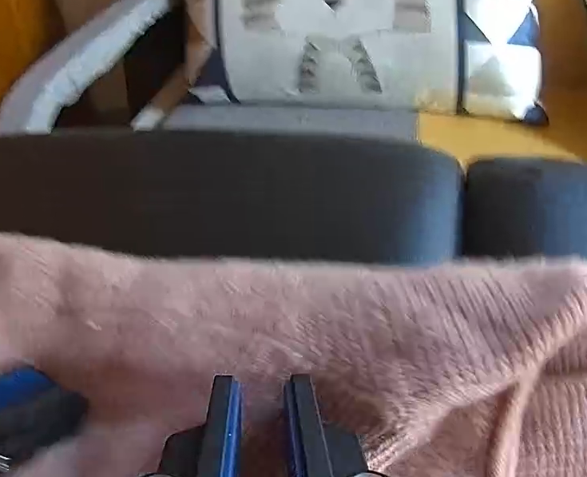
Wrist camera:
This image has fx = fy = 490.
Now determine: the surface at column 281, row 53 or the surface at column 114, row 419, which is farther from the camera? The surface at column 281, row 53
For the log: distance between the surface at column 394, row 191 and the surface at column 281, row 53 (millimetres)? ~441 mm
Compared with the surface at column 394, row 191, is the surface at column 519, row 60 closer to the camera? No
What's the distance to the surface at column 574, row 86 from the camera position (millimetres)? ~612 mm
I want the one farther from the camera, the surface at column 27, row 459 or the surface at column 226, row 14. The surface at column 226, row 14
Q: distance between the surface at column 519, row 60 and the surface at column 114, row 419 (millimetres)? ~615 mm
